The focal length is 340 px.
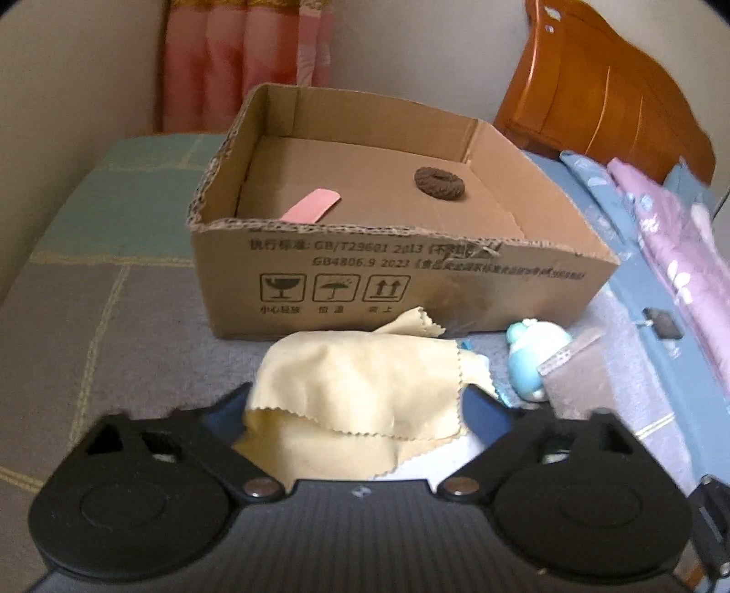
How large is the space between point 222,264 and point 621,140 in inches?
58.03

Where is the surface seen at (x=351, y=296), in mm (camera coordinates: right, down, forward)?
(-5, -5, 163)

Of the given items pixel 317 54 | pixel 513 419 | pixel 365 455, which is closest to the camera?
pixel 513 419

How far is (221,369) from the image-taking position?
16.4 cm

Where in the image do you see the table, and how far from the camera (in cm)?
(113,329), 16.0 cm

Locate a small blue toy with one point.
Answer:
[534, 361]

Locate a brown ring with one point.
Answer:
(438, 183)

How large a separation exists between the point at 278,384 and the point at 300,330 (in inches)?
1.61

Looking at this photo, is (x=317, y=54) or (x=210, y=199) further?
(x=317, y=54)

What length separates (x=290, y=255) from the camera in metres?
0.14

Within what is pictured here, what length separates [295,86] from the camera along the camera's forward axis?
0.28 metres

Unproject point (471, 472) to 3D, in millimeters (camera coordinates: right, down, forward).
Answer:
(24, 36, 64)

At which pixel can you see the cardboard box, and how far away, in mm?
[411,283], 162 mm

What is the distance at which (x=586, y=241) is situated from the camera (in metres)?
0.21

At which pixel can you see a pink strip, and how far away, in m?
(314, 205), 0.235 m

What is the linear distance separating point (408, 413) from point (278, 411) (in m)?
0.06

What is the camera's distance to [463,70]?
87.7 cm

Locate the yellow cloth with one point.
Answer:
[365, 392]

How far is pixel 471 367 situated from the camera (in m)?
0.16

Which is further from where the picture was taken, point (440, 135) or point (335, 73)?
point (335, 73)

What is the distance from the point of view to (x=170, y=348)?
0.537ft

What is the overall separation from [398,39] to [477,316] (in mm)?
994

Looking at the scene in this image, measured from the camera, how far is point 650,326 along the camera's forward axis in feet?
1.63
